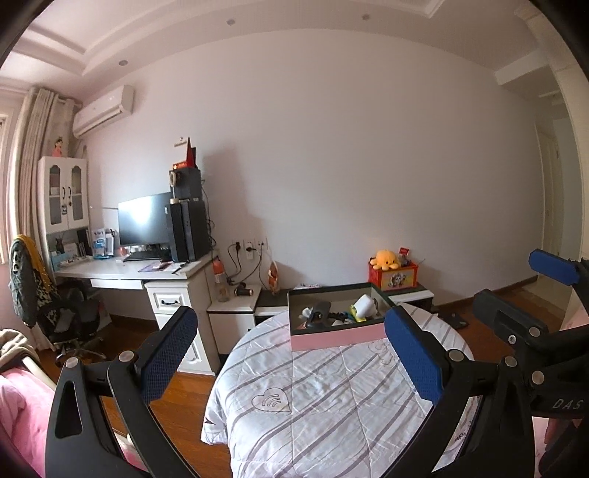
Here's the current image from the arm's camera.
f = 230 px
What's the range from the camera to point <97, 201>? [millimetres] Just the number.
1594
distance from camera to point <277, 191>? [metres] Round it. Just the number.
1.55
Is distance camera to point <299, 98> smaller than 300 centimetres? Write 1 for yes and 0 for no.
1
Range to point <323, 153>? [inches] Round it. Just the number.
59
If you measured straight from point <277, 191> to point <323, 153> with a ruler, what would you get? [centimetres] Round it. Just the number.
43
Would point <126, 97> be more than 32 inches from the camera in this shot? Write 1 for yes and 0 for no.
1
